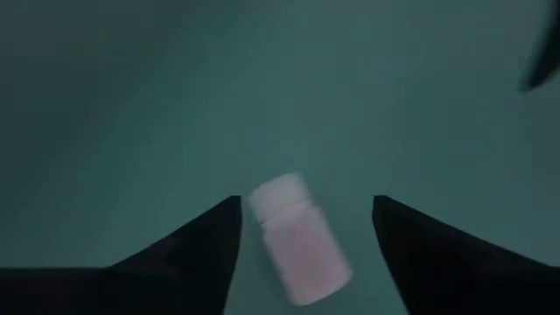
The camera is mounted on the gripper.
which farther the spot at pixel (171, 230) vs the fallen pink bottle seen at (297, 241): spot at pixel (171, 230)
